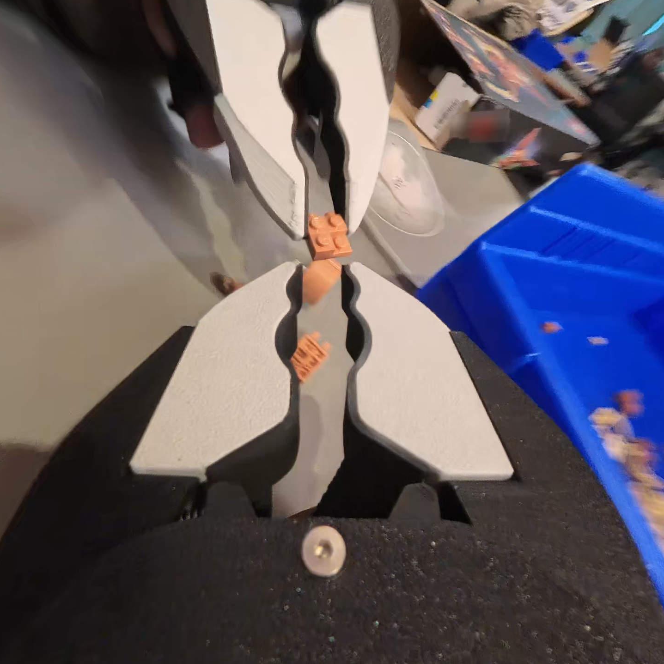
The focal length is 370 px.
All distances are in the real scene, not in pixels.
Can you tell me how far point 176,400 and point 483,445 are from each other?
6.0cm

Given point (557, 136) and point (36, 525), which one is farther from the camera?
point (557, 136)

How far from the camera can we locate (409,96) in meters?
0.460

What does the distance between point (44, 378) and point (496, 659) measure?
0.157 meters

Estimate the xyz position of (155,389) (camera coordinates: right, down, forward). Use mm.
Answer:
(-37, 11, 78)

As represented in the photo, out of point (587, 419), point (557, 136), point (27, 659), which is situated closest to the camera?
point (27, 659)

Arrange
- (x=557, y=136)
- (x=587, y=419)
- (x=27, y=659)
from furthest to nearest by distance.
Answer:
(x=557, y=136) → (x=587, y=419) → (x=27, y=659)

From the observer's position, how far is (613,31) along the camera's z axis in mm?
3489

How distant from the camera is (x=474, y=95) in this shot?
365 millimetres

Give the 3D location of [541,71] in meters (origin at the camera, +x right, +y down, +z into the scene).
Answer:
(1.181, -1.488, 1.968)

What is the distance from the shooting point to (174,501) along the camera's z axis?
6.2 centimetres

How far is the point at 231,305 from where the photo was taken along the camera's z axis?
102mm

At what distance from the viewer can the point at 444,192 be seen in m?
0.378

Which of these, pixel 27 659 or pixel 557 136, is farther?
pixel 557 136

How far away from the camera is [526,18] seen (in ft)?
6.132

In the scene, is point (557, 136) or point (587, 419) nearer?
point (587, 419)

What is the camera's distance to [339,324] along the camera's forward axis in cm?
22.3

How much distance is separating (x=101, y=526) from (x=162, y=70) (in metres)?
0.302

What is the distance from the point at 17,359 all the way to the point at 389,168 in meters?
0.287

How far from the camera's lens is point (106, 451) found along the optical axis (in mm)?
67

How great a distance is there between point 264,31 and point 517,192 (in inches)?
18.06

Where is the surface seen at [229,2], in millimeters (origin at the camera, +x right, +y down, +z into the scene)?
(-36, -118, 118)

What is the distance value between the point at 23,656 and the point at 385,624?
0.040m
